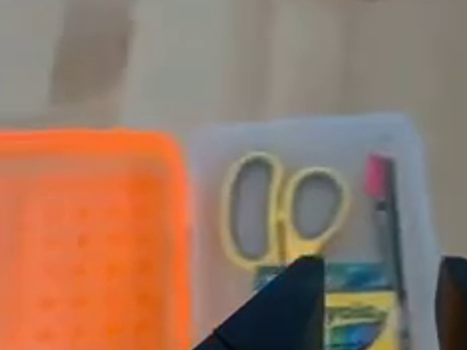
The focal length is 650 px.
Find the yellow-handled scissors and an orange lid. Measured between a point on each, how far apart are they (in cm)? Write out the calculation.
Yellow-handled scissors: at (281, 237), depth ≈ 37.1 cm
Orange lid: at (46, 281), depth ≈ 35.8 cm
Difference across the image ≈ 13.2 cm
Depth difference = 37.1 − 35.8 = 1.3 cm
Straight-line distance = √(difference across the image² + depth difference²) = √(13.2² + 1.3²) = 13.3 cm
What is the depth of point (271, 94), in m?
0.41
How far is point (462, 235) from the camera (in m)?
0.39
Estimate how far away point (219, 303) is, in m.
0.36
